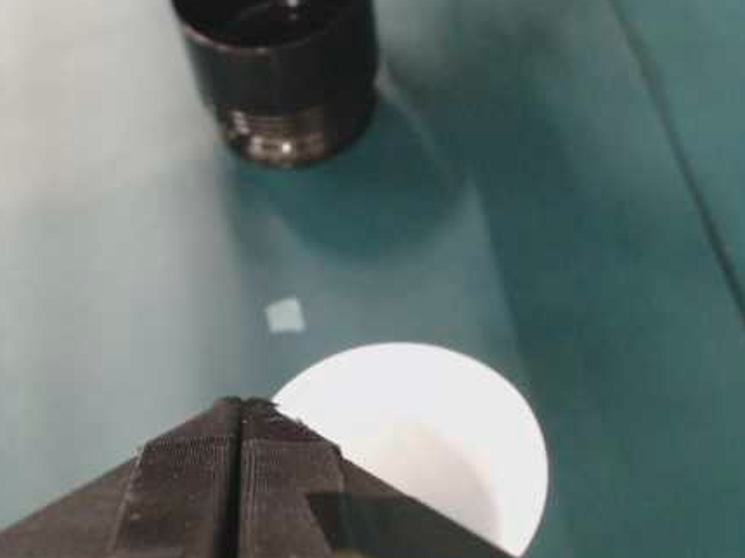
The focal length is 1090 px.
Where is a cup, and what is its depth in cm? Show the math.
Location: (425, 434)
Edges: (322, 359), (548, 488)
Size in pixels = sqrt((548 - 322)**2 + (488 - 359)**2) = 260 px
Real size ~ 7.2 cm
Distance = focal length * real size / size in pixels = 1090 * 7.2 / 260 = 30.2 cm
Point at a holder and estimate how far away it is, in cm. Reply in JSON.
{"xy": [274, 54], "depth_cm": 35.6}
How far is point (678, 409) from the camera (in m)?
0.35
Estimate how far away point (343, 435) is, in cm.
31.5
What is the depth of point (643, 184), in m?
0.40
